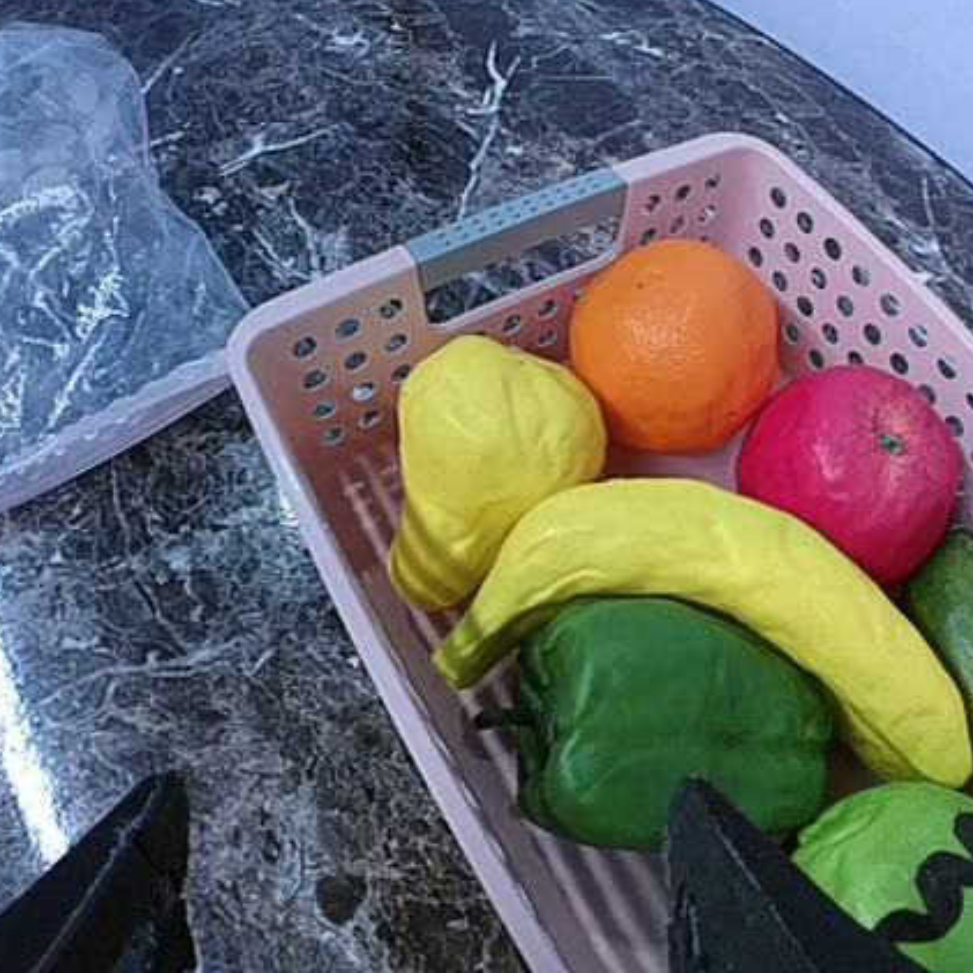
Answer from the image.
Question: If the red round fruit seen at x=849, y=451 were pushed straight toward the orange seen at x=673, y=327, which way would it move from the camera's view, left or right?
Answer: left

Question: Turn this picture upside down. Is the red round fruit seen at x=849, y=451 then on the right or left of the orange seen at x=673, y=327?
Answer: left

